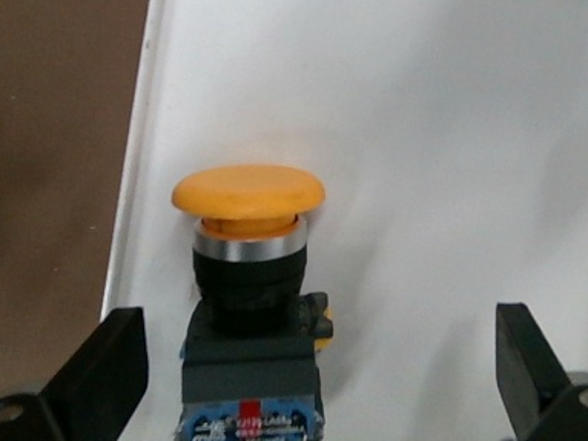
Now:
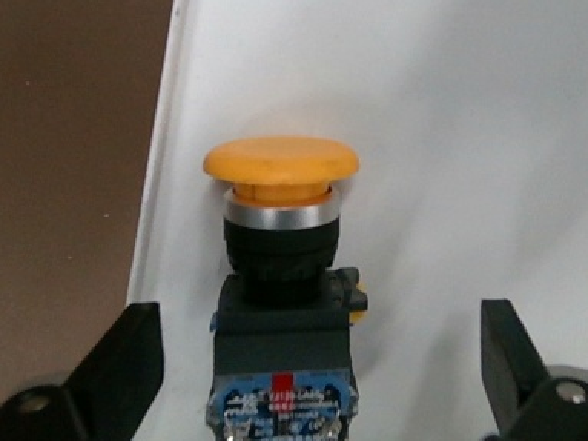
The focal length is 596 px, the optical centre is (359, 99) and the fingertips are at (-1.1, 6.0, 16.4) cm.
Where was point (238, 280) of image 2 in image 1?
[208, 308]
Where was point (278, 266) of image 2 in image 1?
[245, 296]
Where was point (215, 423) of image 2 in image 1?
out of view
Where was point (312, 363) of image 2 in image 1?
[279, 390]
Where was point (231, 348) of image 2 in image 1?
[198, 376]
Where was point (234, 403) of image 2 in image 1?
[202, 429]
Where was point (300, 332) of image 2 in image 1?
[262, 362]
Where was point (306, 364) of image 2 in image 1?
[272, 391]
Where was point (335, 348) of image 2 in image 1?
[301, 374]
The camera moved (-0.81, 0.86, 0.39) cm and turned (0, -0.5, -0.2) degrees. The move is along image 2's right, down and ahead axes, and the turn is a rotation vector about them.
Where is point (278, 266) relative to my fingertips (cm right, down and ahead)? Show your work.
In image 1: (245, 296)
Lens distortion: small
With the camera's turn undone = (245, 296) rotated by (0, 0.5, 0.2) degrees = (250, 295)
Shift in y = 295 - 266 = 29 px
Pixels from centre = 295 - 99 = 196 px
Depth = (focal length × move down - pixels from centre × move ahead) / shift = (596 × 0.86 - 196 × 0.39) / 29 = (512.56 - 76.44) / 29 = 436.12 / 29 = 15.0 cm
Right of the camera = (x - centre x) × depth / focal length = (278 - 359) × 15.0 / 596 = -2.0 cm
Down from the camera = (y - centre y) × depth / focal length = (266 - 99) × 15.0 / 596 = 4.2 cm
Offset = (right, down, depth) - fingertips = (-2.0, 4.2, 15.0) - (-1.1, 6.0, 16.4) = (-0.9, -1.8, -1.4) cm
Would the fingertips close on that exact spot? no
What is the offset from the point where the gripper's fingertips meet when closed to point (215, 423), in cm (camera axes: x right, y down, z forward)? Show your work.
In image 1: out of view, so can't triangulate
Depth by eye ≈ 15.4 cm
Right of the camera ≈ -3.8 cm
Down from the camera ≈ 8.5 cm
Offset = (right, down, depth) - fingertips = (-3.8, 8.5, 15.4) - (-1.1, 6.0, 16.4) = (-2.7, 2.5, -1.0) cm
Would the fingertips close on that exact spot? no
